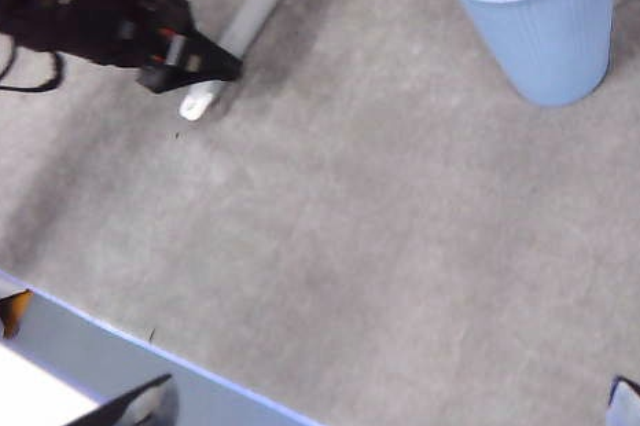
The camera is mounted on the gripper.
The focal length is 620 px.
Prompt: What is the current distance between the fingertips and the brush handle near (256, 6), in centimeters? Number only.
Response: 44.0

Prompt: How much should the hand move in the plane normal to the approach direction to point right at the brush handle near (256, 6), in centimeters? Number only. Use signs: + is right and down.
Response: (-10.9, -9.0)

